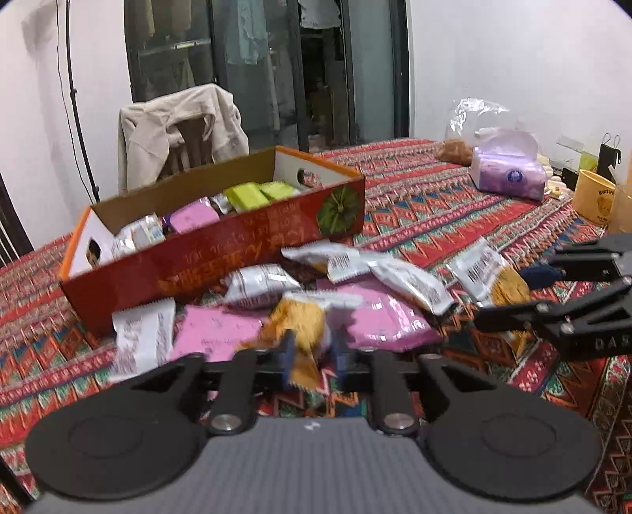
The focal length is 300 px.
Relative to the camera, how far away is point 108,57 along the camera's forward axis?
41.18 inches

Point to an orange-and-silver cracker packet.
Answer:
(302, 328)

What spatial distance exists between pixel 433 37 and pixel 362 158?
2316 mm

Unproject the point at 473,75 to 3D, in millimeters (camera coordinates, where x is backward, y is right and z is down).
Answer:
(-1740, 1267, -1496)

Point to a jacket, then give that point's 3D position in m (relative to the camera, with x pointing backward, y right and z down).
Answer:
(153, 137), at (-0.943, -0.621, -0.487)

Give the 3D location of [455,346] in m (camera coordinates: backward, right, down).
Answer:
(-0.197, 0.106, 0.062)

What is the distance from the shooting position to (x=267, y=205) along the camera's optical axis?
25.8cm

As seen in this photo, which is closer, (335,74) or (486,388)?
(486,388)

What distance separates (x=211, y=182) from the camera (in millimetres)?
429

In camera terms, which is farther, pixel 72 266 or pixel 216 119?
pixel 216 119

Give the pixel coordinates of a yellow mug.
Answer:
(596, 201)

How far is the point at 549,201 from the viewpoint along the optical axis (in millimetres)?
406

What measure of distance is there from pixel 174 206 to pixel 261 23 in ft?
7.755

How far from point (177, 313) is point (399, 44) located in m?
2.805

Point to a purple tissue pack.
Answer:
(509, 178)

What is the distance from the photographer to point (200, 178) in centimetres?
41.6

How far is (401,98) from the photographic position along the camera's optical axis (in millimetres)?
2300

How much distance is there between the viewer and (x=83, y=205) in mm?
1348

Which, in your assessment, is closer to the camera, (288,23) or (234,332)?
(234,332)

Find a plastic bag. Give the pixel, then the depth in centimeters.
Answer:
[470, 122], 53.5 centimeters

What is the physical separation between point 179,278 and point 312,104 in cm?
382.1

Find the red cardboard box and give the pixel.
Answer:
(221, 257)

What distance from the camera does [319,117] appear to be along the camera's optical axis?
353.6 centimetres
